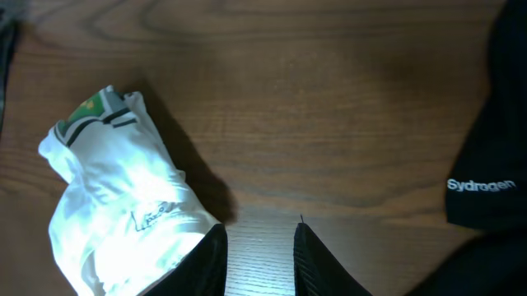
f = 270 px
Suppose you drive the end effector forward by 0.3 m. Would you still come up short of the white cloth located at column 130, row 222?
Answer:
no
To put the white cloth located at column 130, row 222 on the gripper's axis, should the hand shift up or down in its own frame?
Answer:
down
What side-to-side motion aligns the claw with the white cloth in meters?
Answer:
left by 0.134 m
